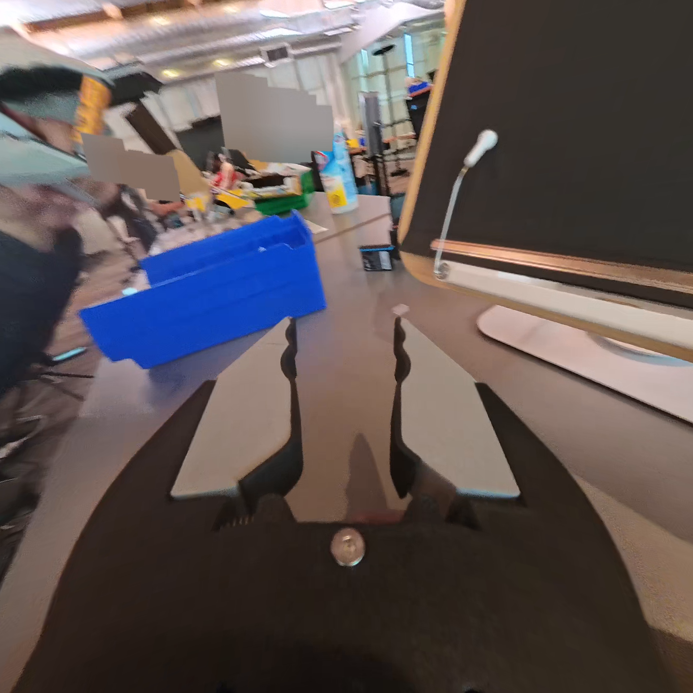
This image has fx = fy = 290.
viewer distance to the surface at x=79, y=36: 388.4 centimeters
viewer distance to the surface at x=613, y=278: 14.3 centimeters
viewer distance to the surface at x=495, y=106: 19.2 centimeters
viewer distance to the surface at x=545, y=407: 20.7 centimeters
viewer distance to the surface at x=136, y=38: 413.6 centimeters
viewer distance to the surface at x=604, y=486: 16.1 centimeters
